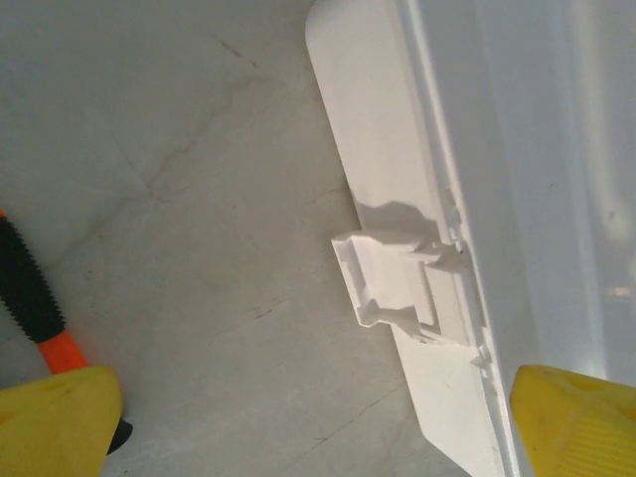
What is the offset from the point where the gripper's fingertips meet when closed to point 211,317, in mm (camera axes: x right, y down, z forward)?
(-44, -2, 76)

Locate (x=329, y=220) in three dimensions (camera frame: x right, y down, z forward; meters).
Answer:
(0.008, -0.010, 0.190)

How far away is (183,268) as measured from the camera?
0.527 feet

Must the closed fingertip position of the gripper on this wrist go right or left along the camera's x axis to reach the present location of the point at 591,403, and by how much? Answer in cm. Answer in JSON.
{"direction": "right", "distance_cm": 5.0}

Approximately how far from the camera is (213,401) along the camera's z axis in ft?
0.567

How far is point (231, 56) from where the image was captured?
0.524 ft

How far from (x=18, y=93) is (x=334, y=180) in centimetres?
12.6

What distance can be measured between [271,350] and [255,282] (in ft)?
0.112

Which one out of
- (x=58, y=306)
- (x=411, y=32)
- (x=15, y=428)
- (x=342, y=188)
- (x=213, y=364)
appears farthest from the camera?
(x=342, y=188)

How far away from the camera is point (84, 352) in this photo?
14.7cm

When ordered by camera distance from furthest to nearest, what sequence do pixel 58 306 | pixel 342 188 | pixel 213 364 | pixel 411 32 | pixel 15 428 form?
1. pixel 342 188
2. pixel 213 364
3. pixel 58 306
4. pixel 411 32
5. pixel 15 428

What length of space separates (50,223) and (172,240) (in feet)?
0.139

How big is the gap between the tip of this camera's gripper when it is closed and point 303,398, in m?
0.111

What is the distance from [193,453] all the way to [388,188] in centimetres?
14.3

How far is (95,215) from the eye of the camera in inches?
5.66

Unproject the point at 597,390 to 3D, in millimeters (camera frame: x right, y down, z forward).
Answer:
(56, 30, 76)

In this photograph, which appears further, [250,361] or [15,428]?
[250,361]

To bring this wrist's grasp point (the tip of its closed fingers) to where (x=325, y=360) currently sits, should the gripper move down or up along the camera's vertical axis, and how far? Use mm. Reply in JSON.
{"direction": "down", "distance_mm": 26}

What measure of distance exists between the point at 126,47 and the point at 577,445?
0.175 metres

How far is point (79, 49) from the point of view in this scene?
13.6cm

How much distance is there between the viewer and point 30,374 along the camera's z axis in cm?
13.9

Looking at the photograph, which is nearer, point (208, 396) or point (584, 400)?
point (584, 400)

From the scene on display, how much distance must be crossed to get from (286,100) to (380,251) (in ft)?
0.257

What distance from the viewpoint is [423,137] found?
12.3 cm

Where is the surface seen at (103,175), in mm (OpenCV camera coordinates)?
(-77, -24, 144)

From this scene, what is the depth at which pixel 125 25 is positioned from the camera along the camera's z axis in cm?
14.1
